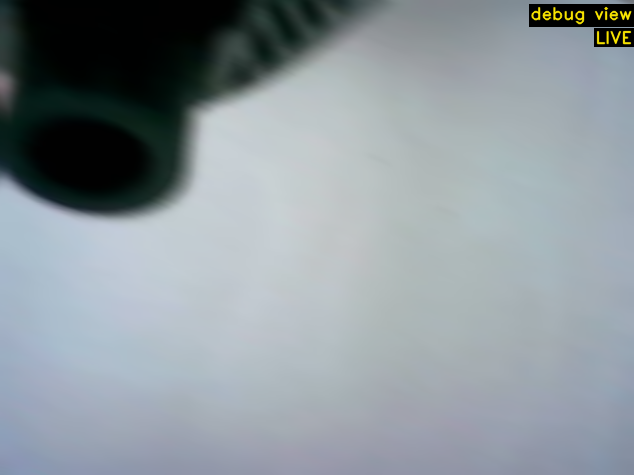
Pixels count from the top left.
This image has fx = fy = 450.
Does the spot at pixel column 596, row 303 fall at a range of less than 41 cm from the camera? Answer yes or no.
yes

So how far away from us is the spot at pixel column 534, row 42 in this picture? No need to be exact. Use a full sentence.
Seen from the camera, the spot at pixel column 534, row 42 lies at a depth of 21 cm.

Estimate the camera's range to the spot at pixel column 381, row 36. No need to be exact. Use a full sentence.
The camera is separated from the spot at pixel column 381, row 36 by 21 cm.

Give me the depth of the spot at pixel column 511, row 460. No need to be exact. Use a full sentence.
The image puts the spot at pixel column 511, row 460 at a depth of 26 cm.

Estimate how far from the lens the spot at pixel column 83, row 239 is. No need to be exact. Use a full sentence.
The image puts the spot at pixel column 83, row 239 at a depth of 24 cm.

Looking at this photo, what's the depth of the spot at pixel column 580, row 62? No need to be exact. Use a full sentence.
The distance from the camera to the spot at pixel column 580, row 62 is 21 cm.

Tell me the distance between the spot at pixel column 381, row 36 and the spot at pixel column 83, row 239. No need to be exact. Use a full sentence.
As the crow flies, the spot at pixel column 381, row 36 to the spot at pixel column 83, row 239 is 18 cm.

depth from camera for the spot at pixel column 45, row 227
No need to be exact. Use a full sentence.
The image puts the spot at pixel column 45, row 227 at a depth of 24 cm.

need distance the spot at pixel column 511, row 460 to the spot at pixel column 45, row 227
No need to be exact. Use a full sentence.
The distance separating the spot at pixel column 511, row 460 and the spot at pixel column 45, row 227 is roughly 29 cm.

